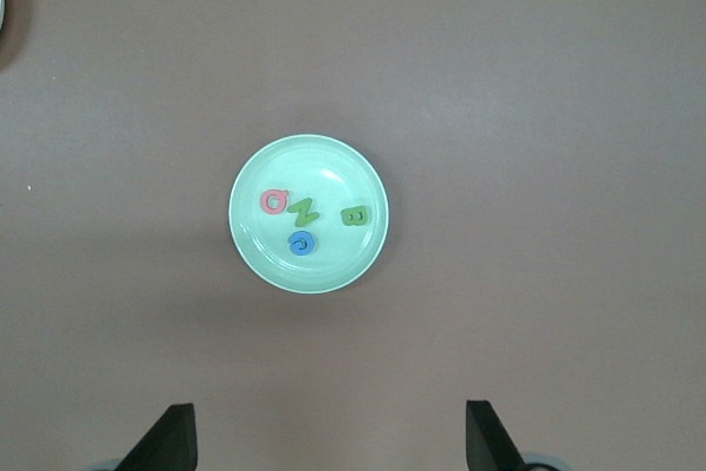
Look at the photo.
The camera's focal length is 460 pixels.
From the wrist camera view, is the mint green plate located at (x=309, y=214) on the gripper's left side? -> Yes.
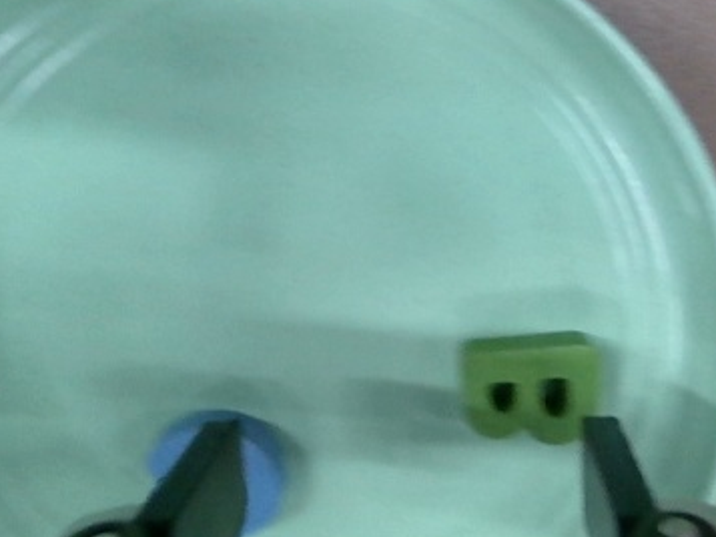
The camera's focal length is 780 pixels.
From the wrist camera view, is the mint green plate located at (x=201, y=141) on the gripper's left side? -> Yes.
